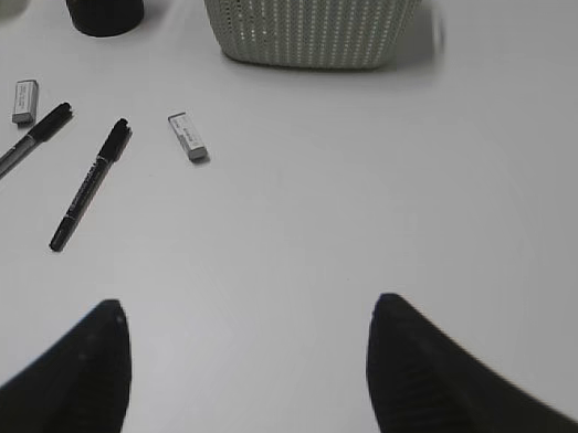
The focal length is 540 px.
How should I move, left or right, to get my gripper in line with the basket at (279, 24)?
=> right
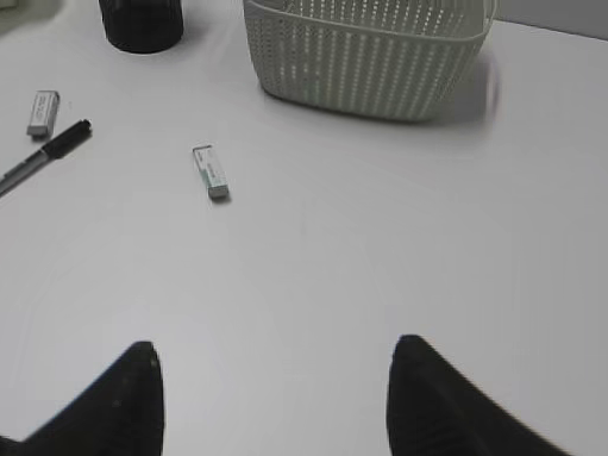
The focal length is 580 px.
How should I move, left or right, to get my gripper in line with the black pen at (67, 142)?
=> left
